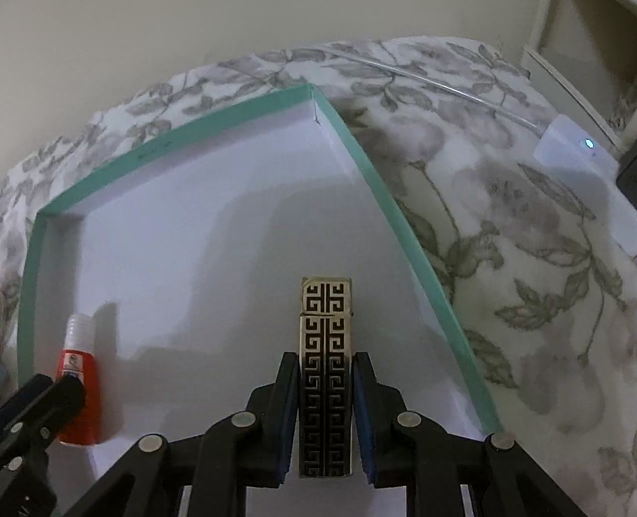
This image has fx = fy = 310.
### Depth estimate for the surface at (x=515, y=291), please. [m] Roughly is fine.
approx. 0.14 m

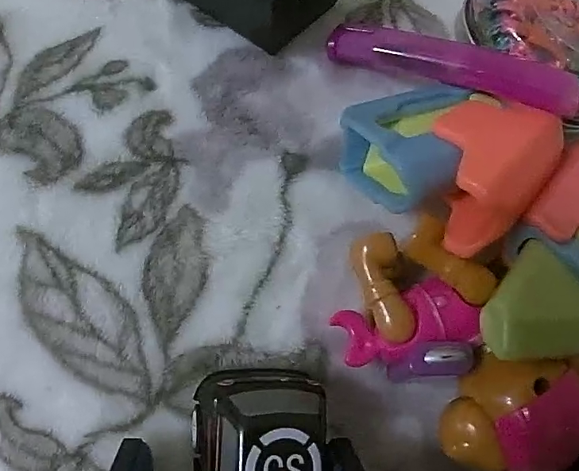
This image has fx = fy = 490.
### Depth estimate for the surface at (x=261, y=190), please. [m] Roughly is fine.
approx. 0.14 m

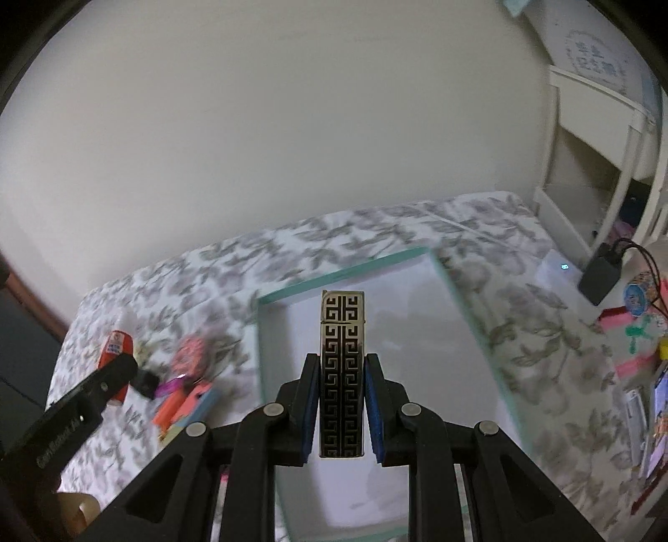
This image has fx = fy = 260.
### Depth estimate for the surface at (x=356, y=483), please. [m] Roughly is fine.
approx. 0.19 m

